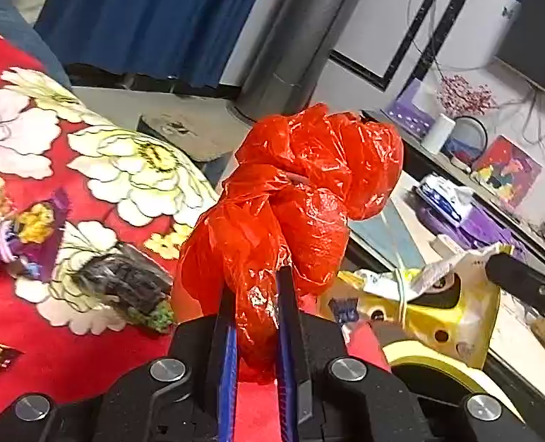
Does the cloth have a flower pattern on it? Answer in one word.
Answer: Yes
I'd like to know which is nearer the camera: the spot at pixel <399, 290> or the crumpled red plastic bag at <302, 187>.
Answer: That would be the crumpled red plastic bag at <302, 187>.
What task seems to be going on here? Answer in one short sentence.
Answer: The gripper seems to be picking up crumpled wrappers and bags, perhaps to clear them away.
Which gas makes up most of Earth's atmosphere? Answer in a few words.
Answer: Nitrogen gas
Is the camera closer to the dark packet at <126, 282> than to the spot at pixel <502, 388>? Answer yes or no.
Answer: yes
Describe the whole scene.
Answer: A gripper with dark fingers holds a crumpled, shiny red plastic bag above a red cloth printed with large pale flowers. A few crumpled wrappers lie on the cloth, and a yellow and white wrapper is near a round yellow-rimmed opening on the right. Behind is a cluttered room with a surface holding various items along the wall.
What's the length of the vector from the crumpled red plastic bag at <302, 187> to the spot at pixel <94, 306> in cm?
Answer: That's roughly 17.3 centimetres.
